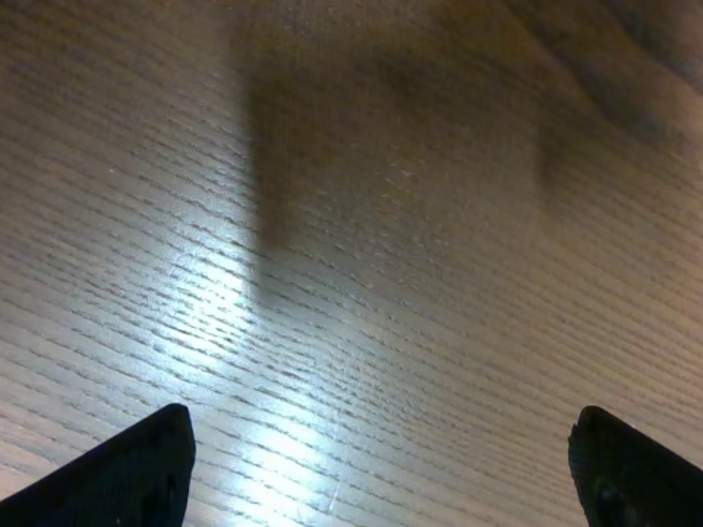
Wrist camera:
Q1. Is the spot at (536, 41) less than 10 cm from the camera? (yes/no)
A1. no

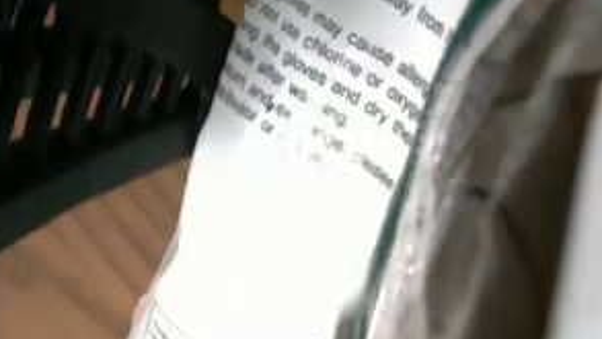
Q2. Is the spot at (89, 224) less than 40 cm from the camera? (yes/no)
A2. yes

